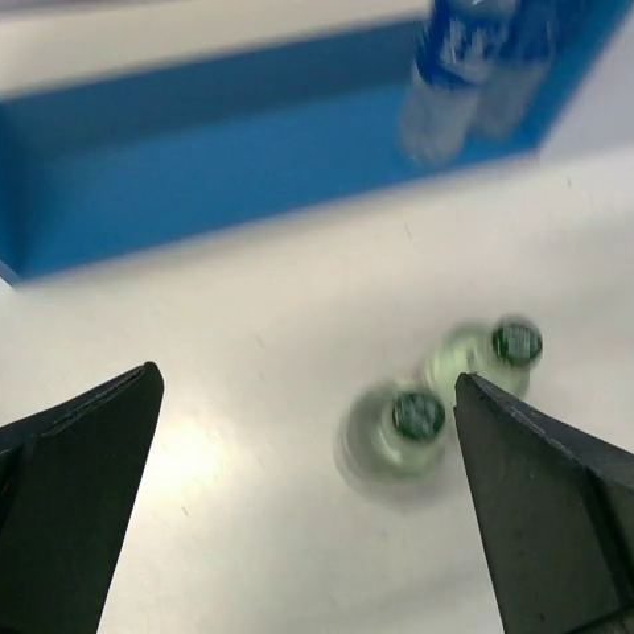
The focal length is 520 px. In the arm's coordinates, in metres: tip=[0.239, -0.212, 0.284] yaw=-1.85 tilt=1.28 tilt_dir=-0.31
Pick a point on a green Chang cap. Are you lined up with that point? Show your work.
Green Chang cap: pixel (518, 342)
Where the gripper would land, going straight down: (284, 479)
Error right in the image ≈ 0.114 m
Error up in the image ≈ 0.053 m
Image right, in the arm's axes = (cos(yaw), sin(yaw)) = (cos(-1.85), sin(-1.85)) = (-0.276, -0.961)
Image up, in the arm's axes = (-sin(yaw), cos(yaw)) = (0.961, -0.276)
Move = error right · image right + error up · image up = 0.114 · (-0.276, -0.961) + 0.053 · (0.961, -0.276) = (0.019, -0.124) m
Target = tip + move = (0.239, -0.212) + (0.019, -0.124) = (0.258, -0.336) m
Length of the move = √(0.019² + (-0.124)²) = 0.125 m
Lined up (within 0.02 m)? 0.125 ≥ 0.02, so no
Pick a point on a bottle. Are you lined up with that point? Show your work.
Bottle: pixel (465, 33)
Where the gripper would land, going straight down: (284, 479)
Error right in the image ≈ 0.107 m
Error up in the image ≈ 0.279 m
Image right, in the arm's axes = (cos(yaw), sin(yaw)) = (cos(-1.85), sin(-1.85)) = (-0.276, -0.961)
Image up, in the arm's axes = (-sin(yaw), cos(yaw)) = (0.961, -0.276)
Move = error right · image right + error up · image up = 0.107 · (-0.276, -0.961) + 0.279 · (0.961, -0.276) = (0.239, -0.180) m
Target = tip + move = (0.239, -0.212) + (0.239, -0.180) = (0.478, -0.392) m
Length of the move = √(0.239² + (-0.180)²) = 0.299 m
Lined up (within 0.02 m)? 0.299 ≥ 0.02, so no
